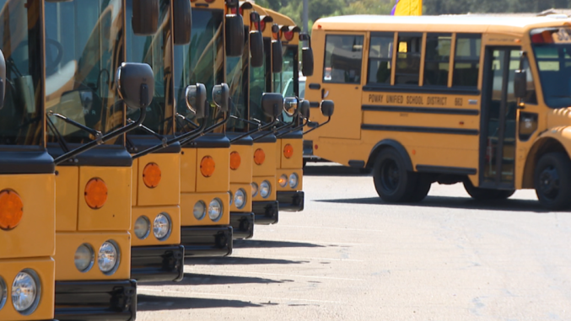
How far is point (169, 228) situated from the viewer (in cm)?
1606

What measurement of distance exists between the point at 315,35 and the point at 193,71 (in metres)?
22.2

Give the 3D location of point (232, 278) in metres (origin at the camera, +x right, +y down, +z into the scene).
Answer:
(-0.48, 1.06, 21.37)

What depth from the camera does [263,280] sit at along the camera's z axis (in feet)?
69.1

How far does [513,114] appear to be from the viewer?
35863mm

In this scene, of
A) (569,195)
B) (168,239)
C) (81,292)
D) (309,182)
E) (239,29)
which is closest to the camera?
(81,292)

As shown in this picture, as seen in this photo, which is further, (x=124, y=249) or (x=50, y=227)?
(x=124, y=249)

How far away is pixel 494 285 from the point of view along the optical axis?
2061cm

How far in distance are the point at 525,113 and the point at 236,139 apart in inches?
562

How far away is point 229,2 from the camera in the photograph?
2099cm

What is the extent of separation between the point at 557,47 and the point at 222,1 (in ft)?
50.4

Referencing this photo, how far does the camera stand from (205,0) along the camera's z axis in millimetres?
20677

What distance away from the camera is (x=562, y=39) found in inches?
1400

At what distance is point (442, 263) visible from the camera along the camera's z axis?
23518 mm

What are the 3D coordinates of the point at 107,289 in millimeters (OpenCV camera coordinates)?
(-980, 711, 13078)

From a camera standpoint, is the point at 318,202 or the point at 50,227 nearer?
the point at 50,227

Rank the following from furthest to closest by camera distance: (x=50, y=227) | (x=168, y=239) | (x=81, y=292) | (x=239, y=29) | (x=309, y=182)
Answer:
(x=309, y=182) > (x=239, y=29) > (x=168, y=239) > (x=81, y=292) > (x=50, y=227)

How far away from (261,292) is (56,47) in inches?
275

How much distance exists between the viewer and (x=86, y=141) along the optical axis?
43.4ft

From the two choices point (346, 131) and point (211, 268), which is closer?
point (211, 268)

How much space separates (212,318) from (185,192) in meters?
2.58

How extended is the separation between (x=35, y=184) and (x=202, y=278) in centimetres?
1149

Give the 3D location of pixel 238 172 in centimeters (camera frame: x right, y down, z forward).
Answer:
(-44, 11, 2219)
